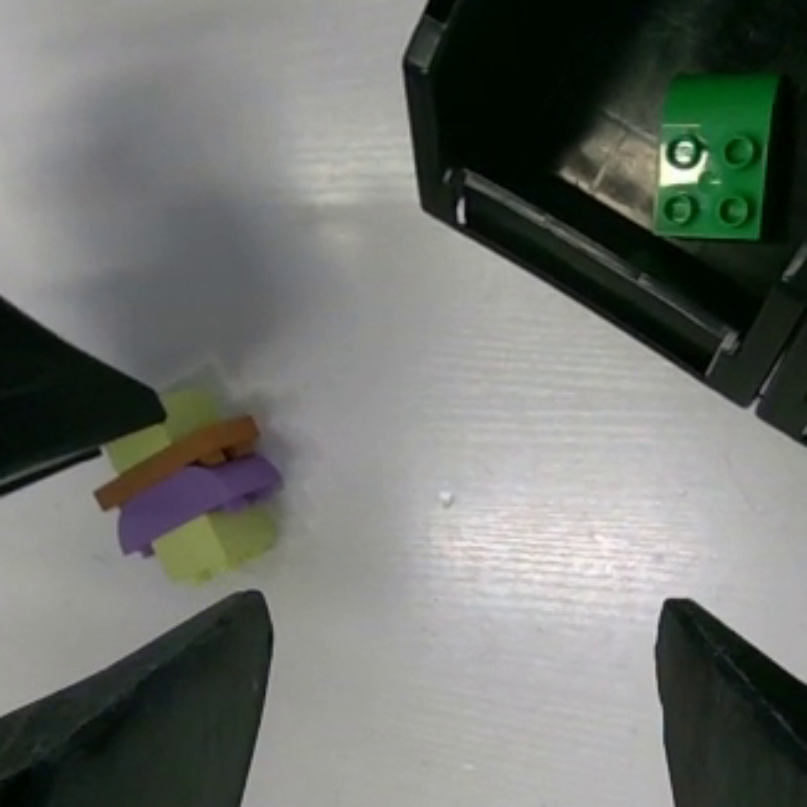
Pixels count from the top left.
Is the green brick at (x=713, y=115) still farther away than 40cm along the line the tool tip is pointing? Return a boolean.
False
